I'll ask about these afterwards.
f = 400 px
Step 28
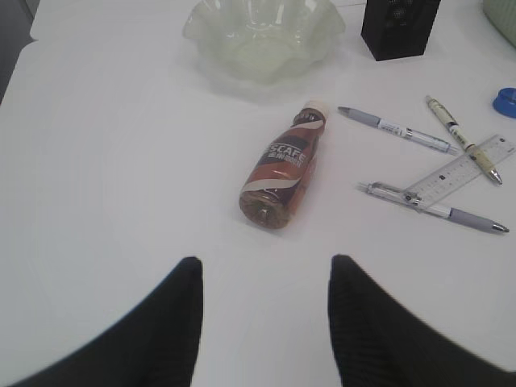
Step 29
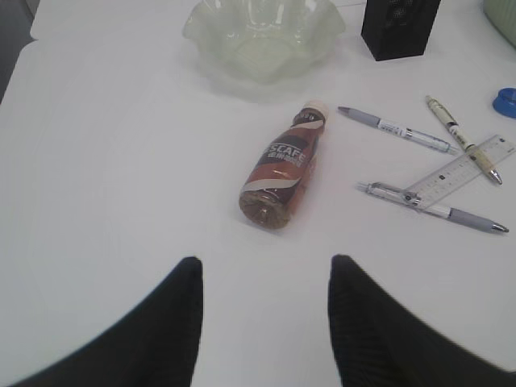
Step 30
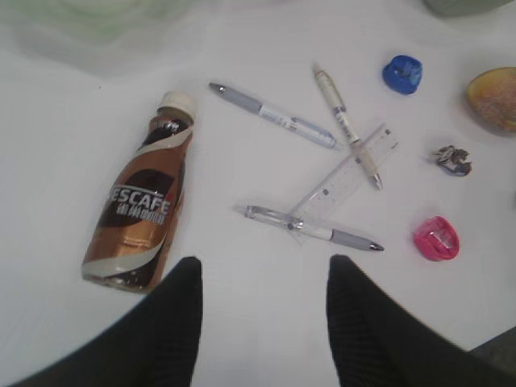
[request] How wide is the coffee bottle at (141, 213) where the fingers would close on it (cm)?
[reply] 5.2 centimeters
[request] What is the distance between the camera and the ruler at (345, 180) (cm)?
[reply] 39.0 centimeters
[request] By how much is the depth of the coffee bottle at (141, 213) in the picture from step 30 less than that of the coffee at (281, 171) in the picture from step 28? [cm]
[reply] 9.1 centimeters
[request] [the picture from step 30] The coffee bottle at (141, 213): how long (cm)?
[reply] 16.6 centimeters
